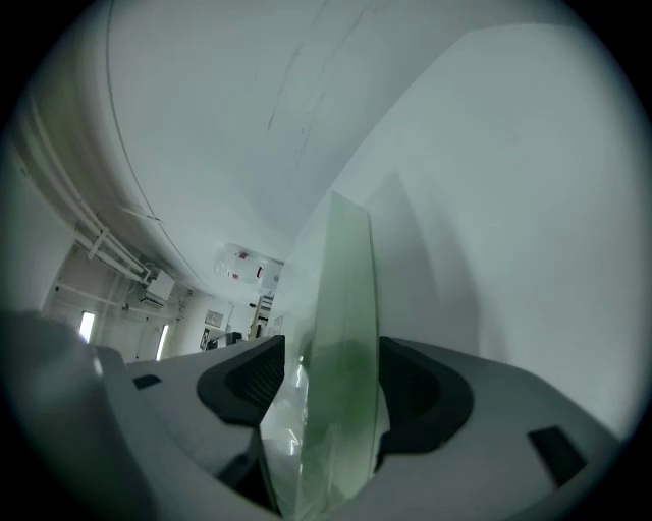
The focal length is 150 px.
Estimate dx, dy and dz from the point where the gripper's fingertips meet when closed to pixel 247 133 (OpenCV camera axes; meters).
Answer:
(-0.313, -0.549, 0.360)

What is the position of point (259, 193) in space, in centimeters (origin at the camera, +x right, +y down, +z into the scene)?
(-36.4, -34.6, 74.2)

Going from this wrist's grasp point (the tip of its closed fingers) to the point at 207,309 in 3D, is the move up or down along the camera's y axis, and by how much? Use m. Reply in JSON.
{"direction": "down", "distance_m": 1.484}

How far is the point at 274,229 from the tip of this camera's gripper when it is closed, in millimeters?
985

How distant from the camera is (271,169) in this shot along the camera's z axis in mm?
613

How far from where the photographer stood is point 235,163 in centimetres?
58.3

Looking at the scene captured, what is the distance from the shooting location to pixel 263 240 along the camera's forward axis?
1.13 metres

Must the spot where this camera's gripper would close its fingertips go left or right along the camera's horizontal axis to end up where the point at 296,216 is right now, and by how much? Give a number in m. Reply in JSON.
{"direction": "left", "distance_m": 0.172}

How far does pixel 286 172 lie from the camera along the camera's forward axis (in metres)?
0.62

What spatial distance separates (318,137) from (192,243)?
5.426ft

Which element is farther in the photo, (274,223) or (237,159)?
(274,223)

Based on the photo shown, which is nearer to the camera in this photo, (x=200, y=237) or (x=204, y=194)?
(x=204, y=194)

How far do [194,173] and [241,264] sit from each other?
32.87 inches

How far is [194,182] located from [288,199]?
59.7cm

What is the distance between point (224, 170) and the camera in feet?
2.02

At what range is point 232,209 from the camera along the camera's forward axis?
0.85 meters

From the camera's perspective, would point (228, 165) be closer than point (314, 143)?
No

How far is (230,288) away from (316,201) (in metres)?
2.72

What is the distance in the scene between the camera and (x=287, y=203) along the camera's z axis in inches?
30.74

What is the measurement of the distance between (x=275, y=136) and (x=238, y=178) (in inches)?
12.20

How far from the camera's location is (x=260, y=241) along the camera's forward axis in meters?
1.15

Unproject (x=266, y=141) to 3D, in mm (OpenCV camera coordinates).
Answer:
(-244, -466, 500)

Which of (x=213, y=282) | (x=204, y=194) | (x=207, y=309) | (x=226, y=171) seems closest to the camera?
(x=226, y=171)

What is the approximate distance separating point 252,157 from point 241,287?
239.0 cm

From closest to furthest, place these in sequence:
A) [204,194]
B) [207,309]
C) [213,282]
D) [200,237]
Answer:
[204,194]
[200,237]
[213,282]
[207,309]

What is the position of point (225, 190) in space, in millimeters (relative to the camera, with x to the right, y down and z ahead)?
(-573, -383, 728)

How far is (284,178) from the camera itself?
0.65 metres
